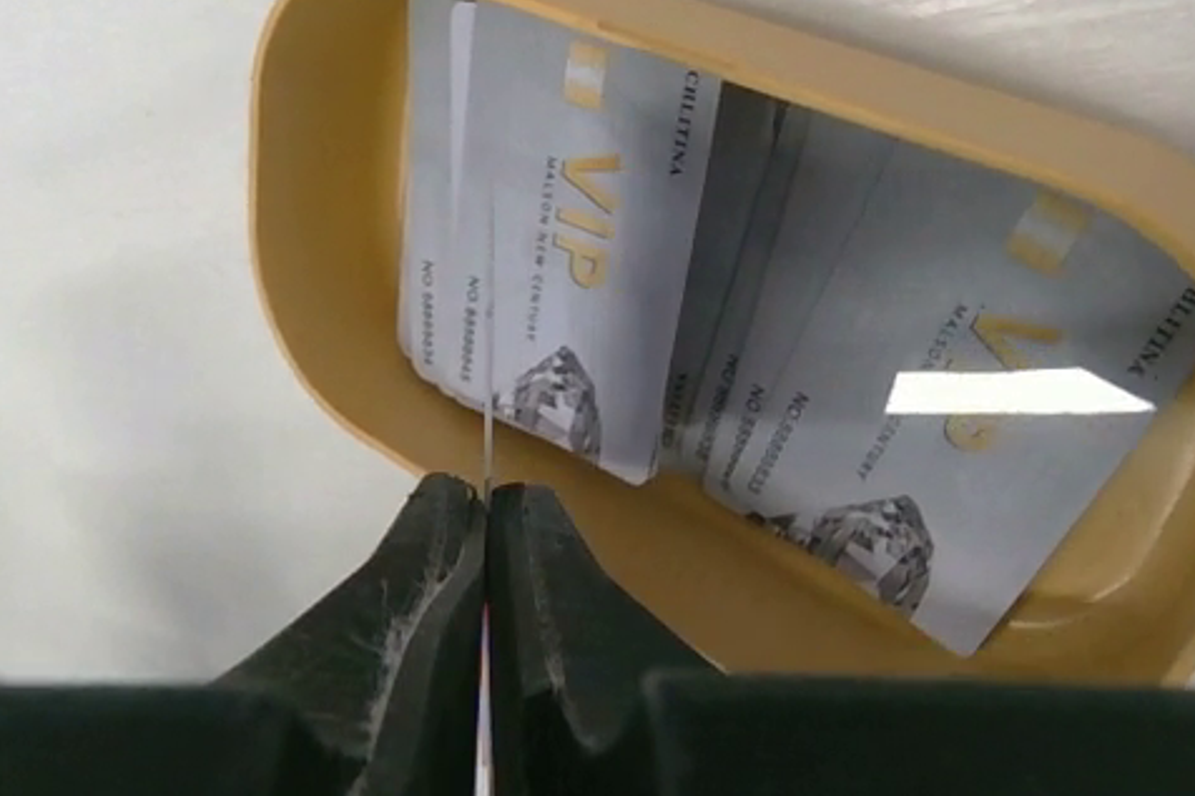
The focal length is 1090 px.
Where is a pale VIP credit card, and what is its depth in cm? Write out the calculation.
Position in the image: (997, 342)
Endpoints: (818, 288), (1100, 486)
Size in pixels = √((1100 - 818)² + (486 - 288)²) = 345 px
Real size ≈ 5.4 cm
Depth = focal length · real size / size in pixels = 1090 · 5.4 / 345 = 17.1 cm
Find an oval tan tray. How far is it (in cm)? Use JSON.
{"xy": [1115, 618], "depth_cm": 17.5}
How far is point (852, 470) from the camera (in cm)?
19.7
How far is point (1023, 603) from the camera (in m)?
0.187
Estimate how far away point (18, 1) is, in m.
0.344
